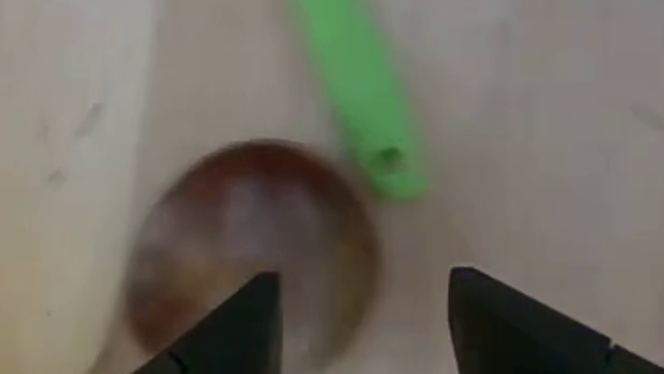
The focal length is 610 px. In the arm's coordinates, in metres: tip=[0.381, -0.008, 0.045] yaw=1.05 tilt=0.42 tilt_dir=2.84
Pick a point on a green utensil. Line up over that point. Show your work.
Green utensil: at (332, 19)
Spot straight below the gripper: (361, 274)
Gap right in the image ≈ -0.007 m
Gap up in the image ≈ 0.064 m
Image right, in the arm's axes = (cos(yaw), sin(yaw)) = (cos(1.05), sin(1.05)) = (0.498, 0.867)
Image up, in the arm's axes = (-sin(yaw), cos(yaw)) = (-0.867, 0.498)
Move = gap right × image right + gap up × image up = -0.007 × (0.498, 0.867) + 0.064 × (-0.867, 0.498) = (-0.059, 0.026) m
New position = tip + move = (0.381, -0.008) + (-0.059, 0.026) = (0.322, 0.018) m
Distance to move = √((-0.059)² + 0.026²) = 0.064 m
Lined up before the move (within 0.02 m)? 0.064 ≥ 0.02, so no
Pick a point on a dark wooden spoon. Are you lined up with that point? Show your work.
Dark wooden spoon: at (252, 247)
Spot straight below the gripper: (361, 274)
Gap right in the image ≈ -0.027 m
Gap up in the image ≈ 0.007 m
Image right, in the arm's axes = (cos(yaw), sin(yaw)) = (cos(1.05), sin(1.05)) = (0.498, 0.867)
Image up, in the arm's axes = (-sin(yaw), cos(yaw)) = (-0.867, 0.498)
Move = gap right × image right + gap up × image up = -0.027 × (0.498, 0.867) + 0.007 × (-0.867, 0.498) = (-0.020, -0.020) m
New position = tip + move = (0.381, -0.008) + (-0.020, -0.020) = (0.361, -0.028) m
Distance to move = √((-0.020)² + (-0.020)²) = 0.028 m
Lined up (within 0.02 m)? 0.028 ≥ 0.02, so no
